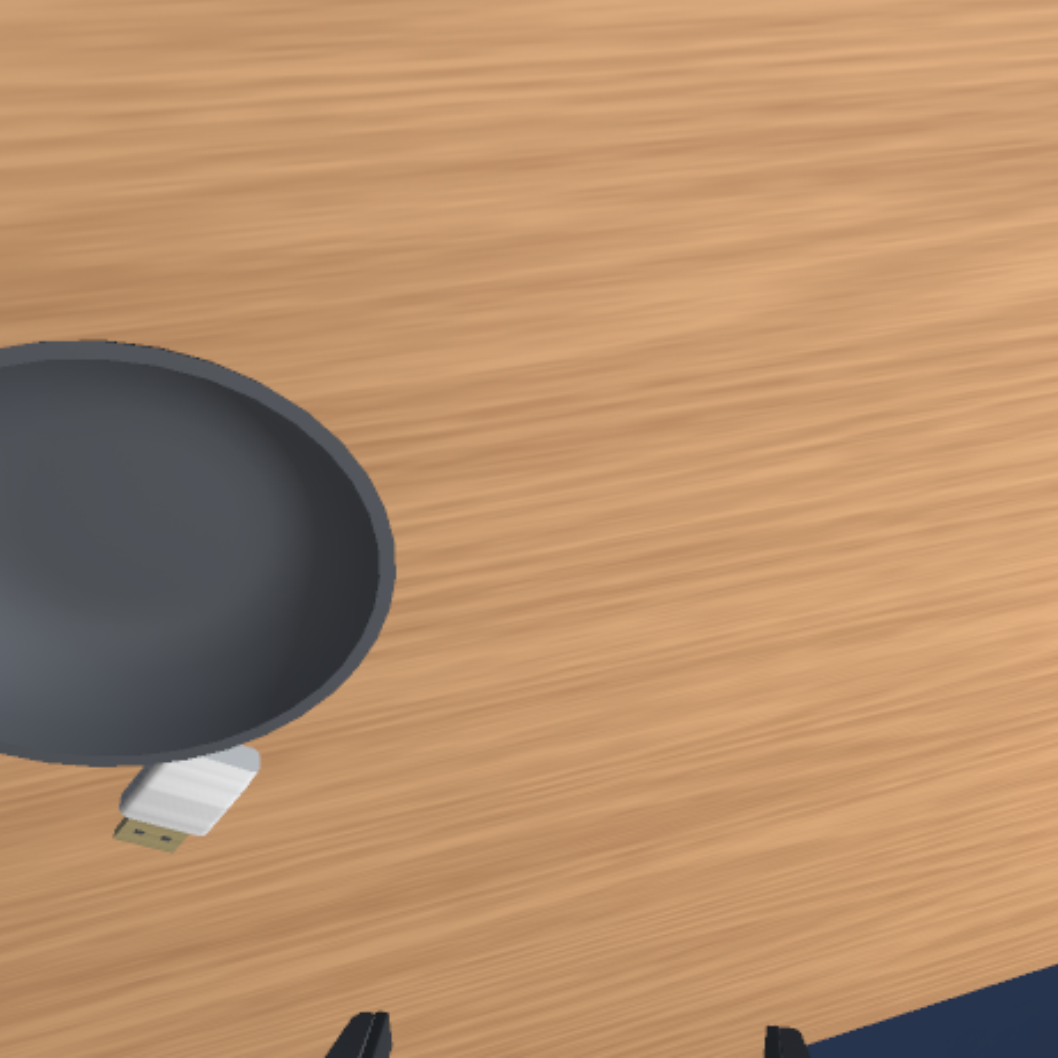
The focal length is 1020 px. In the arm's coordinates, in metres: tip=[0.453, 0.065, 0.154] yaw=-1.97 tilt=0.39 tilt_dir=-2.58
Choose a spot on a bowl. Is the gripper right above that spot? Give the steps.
Bowl: pixel (147, 555)
Where the gripper would land: (450, 476)
Offset right in the image ≈ -0.059 m
Offset up in the image ≈ -0.005 m
Image right, in the arm's axes = (cos(yaw), sin(yaw)) = (cos(-1.97), sin(-1.97)) = (-0.389, -0.921)
Image up, in the arm's axes = (-sin(yaw), cos(yaw)) = (0.921, -0.389)
Move = offset right × image right + offset up × image up = -0.059 × (-0.389, -0.921) + (-0.005) × (0.921, -0.389) = (0.018, 0.056) m
Goal = tip + move = (0.453, 0.065) + (0.018, 0.056) = (0.471, 0.121) m
Length of the move = √(0.018² + 0.056²) = 0.059 m
Lined up (within 0.02 m)? 0.059 ≥ 0.02, so no
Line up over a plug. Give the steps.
Plug: pixel (184, 798)
Where the gripper would land: (450, 476)
Offset right in the image ≈ -0.068 m
Offset up in the image ≈ -0.070 m
Image right, in the arm's axes = (cos(yaw), sin(yaw)) = (cos(-1.97), sin(-1.97)) = (-0.389, -0.921)
Image up, in the arm's axes = (-sin(yaw), cos(yaw)) = (0.921, -0.389)
Move = offset right × image right + offset up × image up = -0.068 × (-0.389, -0.921) + (-0.070) × (0.921, -0.389) = (-0.038, 0.090) m
Goal = tip + move = (0.453, 0.065) + (-0.038, 0.090) = (0.415, 0.155) m
Length of the move = √((-0.038)² + 0.090²) = 0.098 m
Lined up before the move (within 0.02 m)? 0.098 ≥ 0.02, so no
